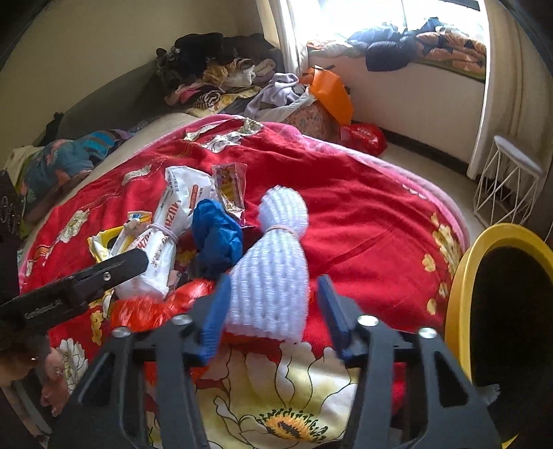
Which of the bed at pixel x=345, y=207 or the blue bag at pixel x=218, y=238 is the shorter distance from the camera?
The blue bag
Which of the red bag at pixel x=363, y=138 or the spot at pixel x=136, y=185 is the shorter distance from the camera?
The spot at pixel x=136, y=185
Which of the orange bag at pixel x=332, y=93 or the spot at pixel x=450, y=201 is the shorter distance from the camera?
The spot at pixel x=450, y=201
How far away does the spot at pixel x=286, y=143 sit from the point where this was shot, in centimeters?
Around 31.9 centimeters
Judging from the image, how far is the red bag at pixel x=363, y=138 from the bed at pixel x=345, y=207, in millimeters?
Around 1219 millimeters
